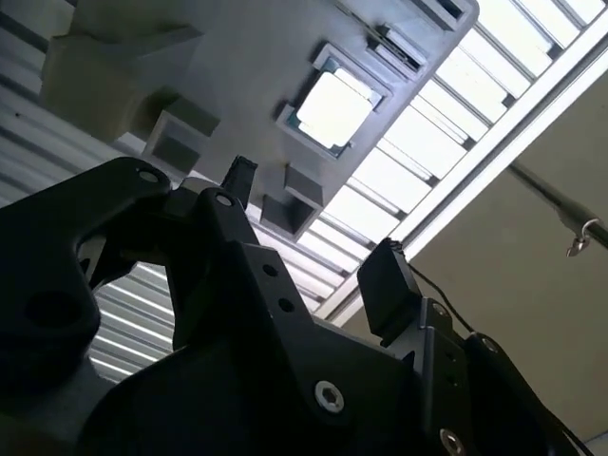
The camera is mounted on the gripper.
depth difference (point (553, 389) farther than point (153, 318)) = 142.0 centimetres
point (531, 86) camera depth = 27.3 centimetres
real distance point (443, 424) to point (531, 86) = 28.4 centimetres
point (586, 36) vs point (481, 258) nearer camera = point (586, 36)
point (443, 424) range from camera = 7.0 centimetres
